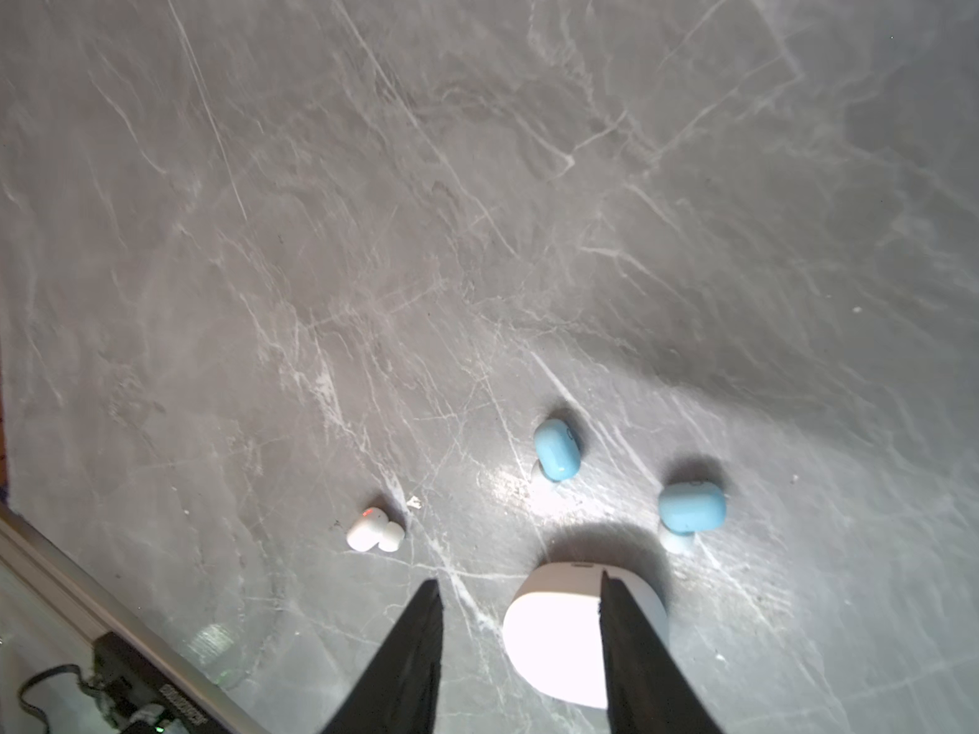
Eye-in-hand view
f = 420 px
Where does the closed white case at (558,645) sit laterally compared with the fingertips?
Right: 1.2 cm
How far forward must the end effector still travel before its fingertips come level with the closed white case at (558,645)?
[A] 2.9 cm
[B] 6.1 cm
A
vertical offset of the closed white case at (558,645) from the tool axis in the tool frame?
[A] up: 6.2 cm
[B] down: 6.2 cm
B
